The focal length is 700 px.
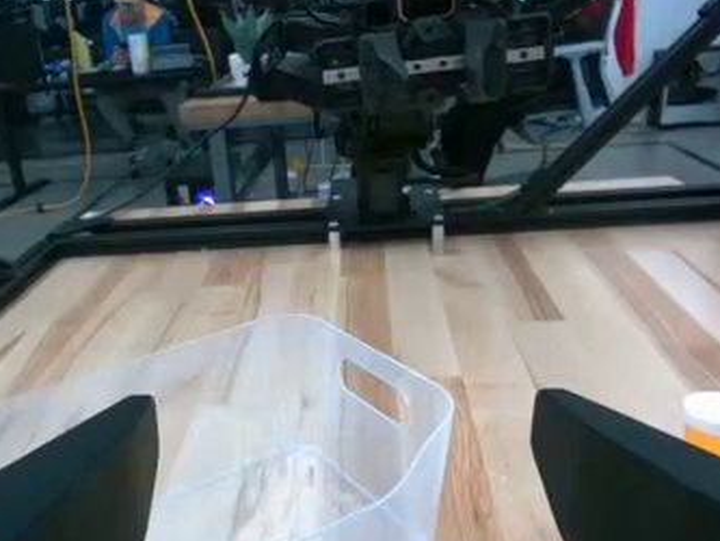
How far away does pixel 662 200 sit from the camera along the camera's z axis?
0.762m

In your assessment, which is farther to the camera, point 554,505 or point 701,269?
point 701,269

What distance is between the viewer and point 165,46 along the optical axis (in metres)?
3.005

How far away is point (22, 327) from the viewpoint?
563mm

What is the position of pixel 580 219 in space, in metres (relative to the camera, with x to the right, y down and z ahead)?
(0.219, -0.050, 0.740)

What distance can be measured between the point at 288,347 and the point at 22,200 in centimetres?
346.5

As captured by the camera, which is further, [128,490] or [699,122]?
[699,122]

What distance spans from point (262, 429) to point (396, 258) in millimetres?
295

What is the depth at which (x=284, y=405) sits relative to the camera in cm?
41.2

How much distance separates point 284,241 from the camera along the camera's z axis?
2.413 ft

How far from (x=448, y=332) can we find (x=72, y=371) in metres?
0.276

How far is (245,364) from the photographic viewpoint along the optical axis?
14.87 inches

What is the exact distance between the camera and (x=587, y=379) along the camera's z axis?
450 mm

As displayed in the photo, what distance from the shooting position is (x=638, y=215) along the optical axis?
740 millimetres

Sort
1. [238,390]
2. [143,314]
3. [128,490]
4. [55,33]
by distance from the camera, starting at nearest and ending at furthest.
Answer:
[128,490] < [238,390] < [143,314] < [55,33]

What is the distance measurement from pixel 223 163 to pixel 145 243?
60.16 inches

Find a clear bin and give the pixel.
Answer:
(230,470)

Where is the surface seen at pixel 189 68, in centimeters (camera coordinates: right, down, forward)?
(-69.6, -81.7, 280.6)
